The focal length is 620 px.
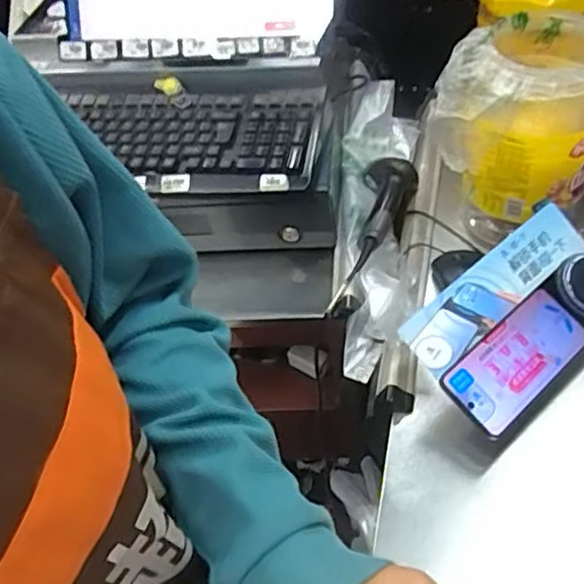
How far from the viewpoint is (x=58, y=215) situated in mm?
277

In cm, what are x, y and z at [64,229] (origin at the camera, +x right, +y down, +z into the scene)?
(-9.8, -2.7, 28.5)

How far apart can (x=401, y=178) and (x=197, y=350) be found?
460mm

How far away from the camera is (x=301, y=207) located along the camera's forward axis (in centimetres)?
70.9

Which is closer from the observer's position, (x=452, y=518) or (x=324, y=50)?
(x=452, y=518)

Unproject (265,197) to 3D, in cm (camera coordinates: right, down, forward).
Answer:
(-2.7, -10.5, 69.9)

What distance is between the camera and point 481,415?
54.1 centimetres

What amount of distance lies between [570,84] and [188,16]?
445 mm

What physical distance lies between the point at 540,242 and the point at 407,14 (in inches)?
24.10

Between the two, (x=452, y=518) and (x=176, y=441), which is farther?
(x=452, y=518)

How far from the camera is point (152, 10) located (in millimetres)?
758

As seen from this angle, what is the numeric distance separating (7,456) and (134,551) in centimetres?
9.1

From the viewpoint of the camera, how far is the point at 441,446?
590mm

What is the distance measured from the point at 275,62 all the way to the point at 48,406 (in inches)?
23.74

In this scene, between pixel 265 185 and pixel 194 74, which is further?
pixel 194 74

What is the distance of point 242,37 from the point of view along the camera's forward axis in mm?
731

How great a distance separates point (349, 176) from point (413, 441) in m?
0.366

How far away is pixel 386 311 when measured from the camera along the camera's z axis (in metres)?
0.679

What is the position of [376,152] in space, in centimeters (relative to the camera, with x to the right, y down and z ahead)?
(12.1, -19.4, 85.9)

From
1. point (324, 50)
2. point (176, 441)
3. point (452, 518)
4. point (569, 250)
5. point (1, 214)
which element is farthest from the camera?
point (324, 50)

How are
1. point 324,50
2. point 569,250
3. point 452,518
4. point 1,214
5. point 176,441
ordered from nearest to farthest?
point 1,214 < point 176,441 < point 452,518 < point 569,250 < point 324,50

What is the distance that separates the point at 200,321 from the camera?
1.328 ft

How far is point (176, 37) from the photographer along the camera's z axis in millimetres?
748
